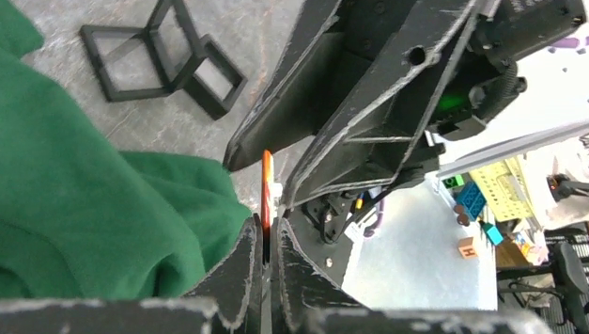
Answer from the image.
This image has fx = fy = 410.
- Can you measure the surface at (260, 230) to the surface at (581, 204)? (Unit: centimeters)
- ~155.5 cm.
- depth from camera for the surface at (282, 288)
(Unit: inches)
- ~3.3 in.
